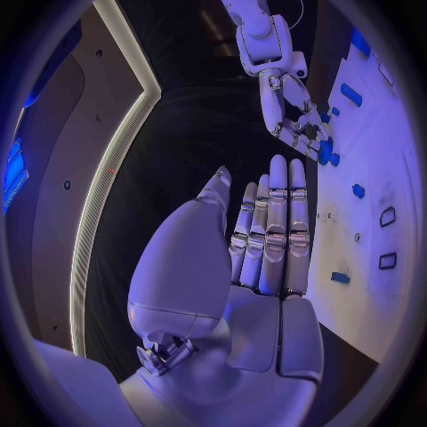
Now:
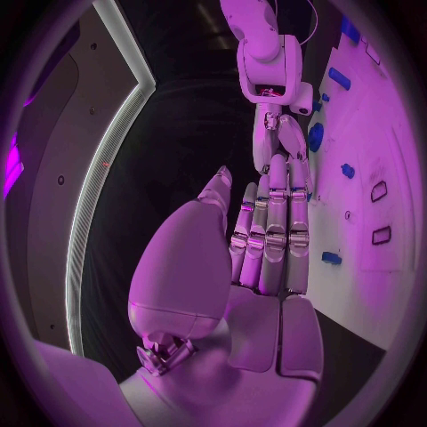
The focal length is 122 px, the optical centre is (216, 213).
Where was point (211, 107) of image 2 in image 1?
[217, 115]
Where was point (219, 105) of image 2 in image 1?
[225, 114]
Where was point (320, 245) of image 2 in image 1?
[330, 264]
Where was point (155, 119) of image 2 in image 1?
[161, 127]
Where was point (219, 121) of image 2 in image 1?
[225, 130]
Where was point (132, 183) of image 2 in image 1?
[138, 191]
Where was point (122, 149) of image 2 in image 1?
[128, 156]
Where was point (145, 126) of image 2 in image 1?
[151, 134]
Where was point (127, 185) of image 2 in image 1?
[133, 192]
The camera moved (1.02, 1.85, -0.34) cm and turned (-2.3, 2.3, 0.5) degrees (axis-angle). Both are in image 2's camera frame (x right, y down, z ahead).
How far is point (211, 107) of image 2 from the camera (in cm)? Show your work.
In image 1: (217, 115)
Lens distortion: too large to triangulate
Estimated depth ≈ 73.8 cm
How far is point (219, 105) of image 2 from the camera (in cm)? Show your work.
In image 1: (225, 114)
Lens distortion: too large to triangulate
Estimated depth ≈ 72.8 cm
